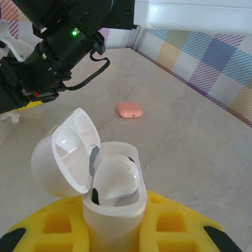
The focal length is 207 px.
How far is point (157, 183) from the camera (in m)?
0.357
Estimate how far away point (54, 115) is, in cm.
41.6
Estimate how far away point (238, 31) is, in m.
0.220
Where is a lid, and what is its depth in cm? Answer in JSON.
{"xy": [68, 153], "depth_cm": 6.8}
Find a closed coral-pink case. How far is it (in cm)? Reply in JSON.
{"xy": [128, 109], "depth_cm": 47.4}
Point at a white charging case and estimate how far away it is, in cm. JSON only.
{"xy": [114, 210], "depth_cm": 5.8}
